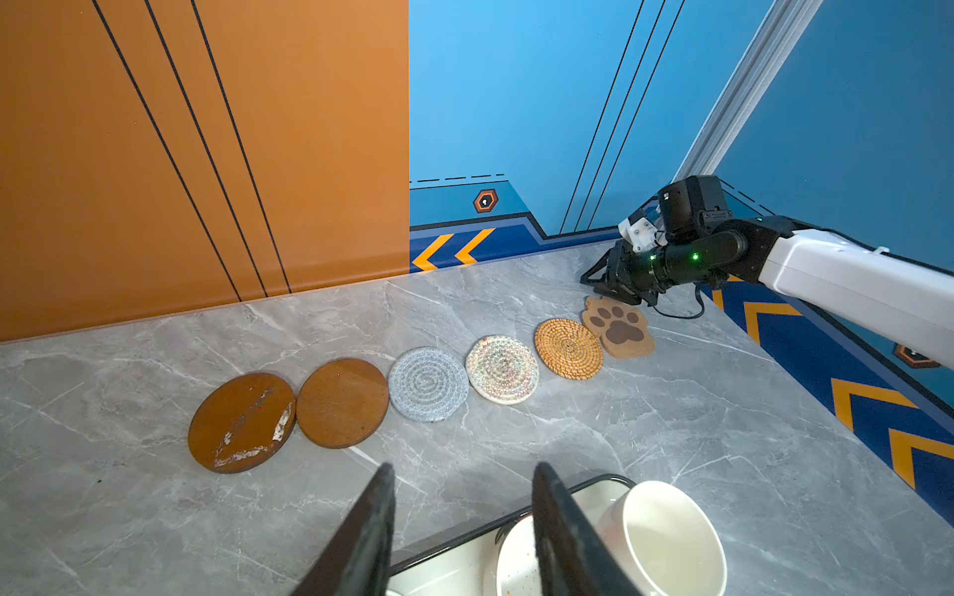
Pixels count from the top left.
Straight-line range from the fingertips to the grey round at <428, 383>: 36.6 cm.
Straight-line range from the fingertips to the cream round at <502, 369>: 39.3 cm.
Straight-line range from the fingertips to the worn brown disc at <241, 422>: 39.8 cm.
Straight-line range from the fingertips to the clean brown disc at <342, 403>: 36.3 cm.
